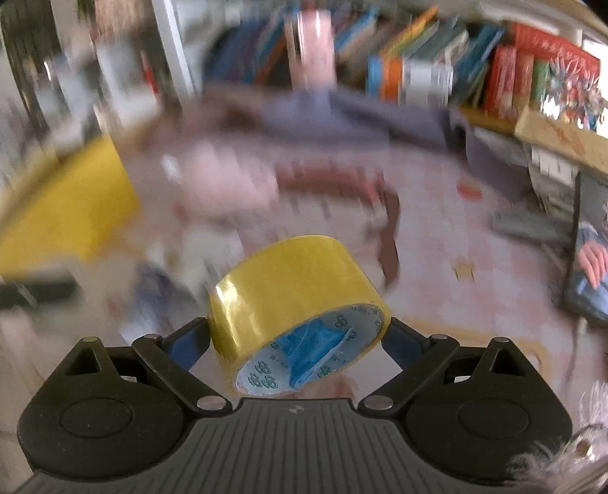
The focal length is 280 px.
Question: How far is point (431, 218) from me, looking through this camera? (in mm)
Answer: Somewhere near 284 millimetres.

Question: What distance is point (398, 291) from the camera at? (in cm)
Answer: Around 23.0 centimetres.

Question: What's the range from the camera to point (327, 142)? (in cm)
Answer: I'd estimate 40.7 centimetres.

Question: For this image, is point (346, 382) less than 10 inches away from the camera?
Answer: Yes

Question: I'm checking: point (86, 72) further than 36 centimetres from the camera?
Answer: Yes

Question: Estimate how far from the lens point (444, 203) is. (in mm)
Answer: About 298 millimetres from the camera.

